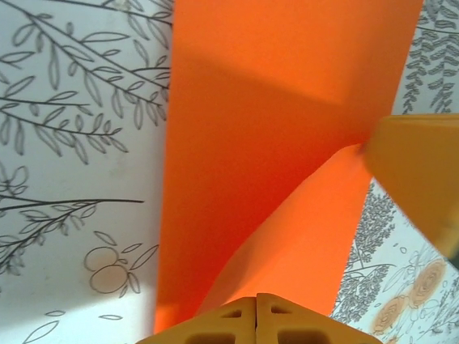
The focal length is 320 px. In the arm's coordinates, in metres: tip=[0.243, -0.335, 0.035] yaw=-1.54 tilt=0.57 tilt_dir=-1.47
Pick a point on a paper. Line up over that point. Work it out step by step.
Paper: at (302, 233)
Spot straight below the gripper: (218, 269)
Offset right in the picture ≈ 0.037 m
Offset up in the picture ≈ 0.003 m
Picture right, in the arm's axes = (cos(yaw), sin(yaw)) = (cos(-1.54), sin(-1.54)) = (0.031, -1.000)
Picture up, in the arm's axes = (-sin(yaw), cos(yaw)) = (1.000, 0.031)
Move = offset right · picture right + offset up · picture up = 0.037 · (0.031, -1.000) + 0.003 · (1.000, 0.031) = (0.004, -0.037) m
Target = tip + move = (0.243, -0.335) + (0.004, -0.037) = (0.247, -0.372) m
Distance to move = √(0.004² + (-0.037)²) = 0.037 m
Lined up before the move (within 0.02 m)? 0.037 ≥ 0.02, so no
